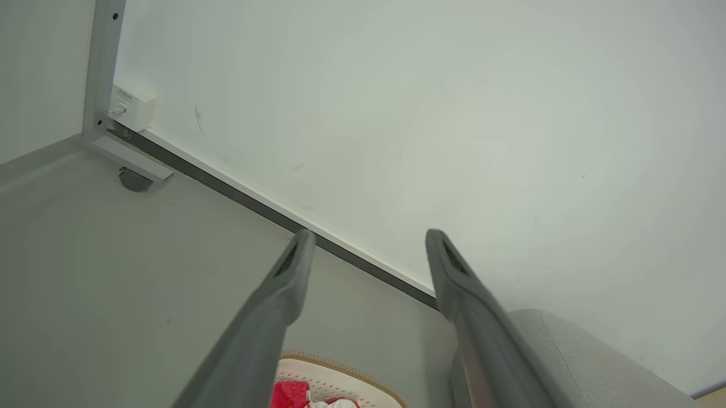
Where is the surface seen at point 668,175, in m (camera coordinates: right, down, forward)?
(0.764, -0.103, 0.656)

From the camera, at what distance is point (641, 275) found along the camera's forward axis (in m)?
0.824

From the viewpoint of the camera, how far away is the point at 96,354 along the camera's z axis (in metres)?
0.399

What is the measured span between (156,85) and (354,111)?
0.475m

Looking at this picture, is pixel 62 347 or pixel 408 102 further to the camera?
pixel 408 102

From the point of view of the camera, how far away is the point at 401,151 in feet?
2.240

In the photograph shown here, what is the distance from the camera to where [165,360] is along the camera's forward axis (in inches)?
17.52

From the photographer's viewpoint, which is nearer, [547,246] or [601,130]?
[601,130]

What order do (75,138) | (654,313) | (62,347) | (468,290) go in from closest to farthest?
(468,290) < (62,347) < (75,138) < (654,313)

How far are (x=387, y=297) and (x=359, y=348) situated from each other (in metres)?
0.220

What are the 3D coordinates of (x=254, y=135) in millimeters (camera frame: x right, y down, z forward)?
(-272, -204, 688)

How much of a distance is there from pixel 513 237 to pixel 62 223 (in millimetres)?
1036

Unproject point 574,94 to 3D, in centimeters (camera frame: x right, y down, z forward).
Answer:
(46.0, -26.6, 58.5)

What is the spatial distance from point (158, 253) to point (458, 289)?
663 mm

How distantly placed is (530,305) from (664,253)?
0.403 m

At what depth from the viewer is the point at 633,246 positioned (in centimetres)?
76.9

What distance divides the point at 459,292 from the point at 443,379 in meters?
0.827

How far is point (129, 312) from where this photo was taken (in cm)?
46.1

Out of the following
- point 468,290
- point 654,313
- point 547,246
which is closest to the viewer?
point 468,290

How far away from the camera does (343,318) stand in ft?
2.349

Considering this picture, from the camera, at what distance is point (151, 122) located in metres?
0.683

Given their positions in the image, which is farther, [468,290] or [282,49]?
[282,49]

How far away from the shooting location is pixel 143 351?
43.6 centimetres
